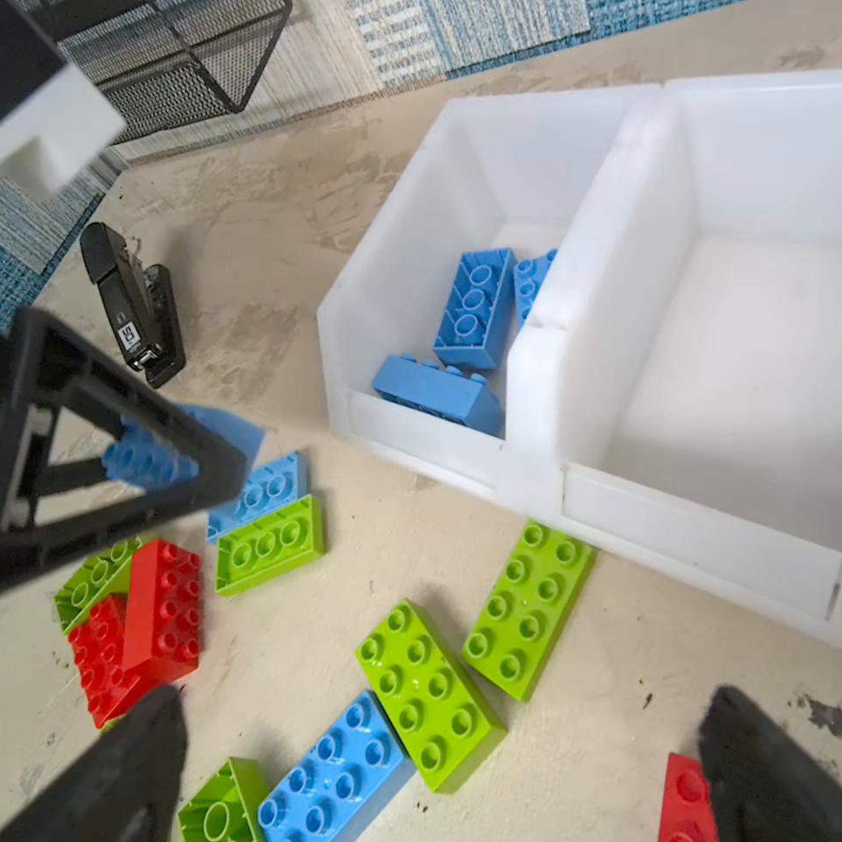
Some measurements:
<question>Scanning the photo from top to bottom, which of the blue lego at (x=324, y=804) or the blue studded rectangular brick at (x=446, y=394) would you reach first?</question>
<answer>The blue studded rectangular brick.</answer>
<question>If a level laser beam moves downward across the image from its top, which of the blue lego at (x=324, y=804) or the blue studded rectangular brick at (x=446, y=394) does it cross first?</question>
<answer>The blue studded rectangular brick.</answer>
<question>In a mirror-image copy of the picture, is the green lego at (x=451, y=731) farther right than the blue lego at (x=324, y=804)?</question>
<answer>No.</answer>
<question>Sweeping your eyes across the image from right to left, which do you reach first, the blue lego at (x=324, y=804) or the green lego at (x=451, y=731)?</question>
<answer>The green lego.</answer>
